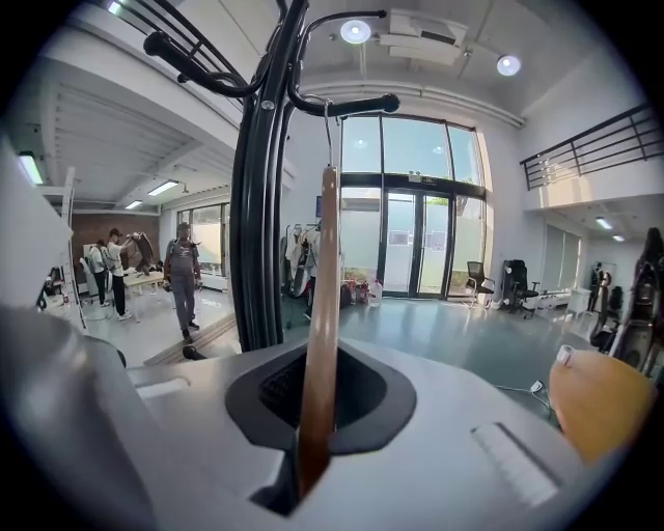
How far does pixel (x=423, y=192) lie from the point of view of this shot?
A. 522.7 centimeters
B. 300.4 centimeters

B. 300.4 centimeters

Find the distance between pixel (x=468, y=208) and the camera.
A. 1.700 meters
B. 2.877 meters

B. 2.877 meters

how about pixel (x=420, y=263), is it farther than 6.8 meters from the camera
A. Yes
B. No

B. No

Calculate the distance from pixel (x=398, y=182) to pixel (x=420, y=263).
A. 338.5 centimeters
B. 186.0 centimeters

B. 186.0 centimeters

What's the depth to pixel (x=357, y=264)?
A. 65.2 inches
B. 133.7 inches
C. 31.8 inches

B. 133.7 inches

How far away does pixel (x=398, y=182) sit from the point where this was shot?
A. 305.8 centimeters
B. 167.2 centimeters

A. 305.8 centimeters

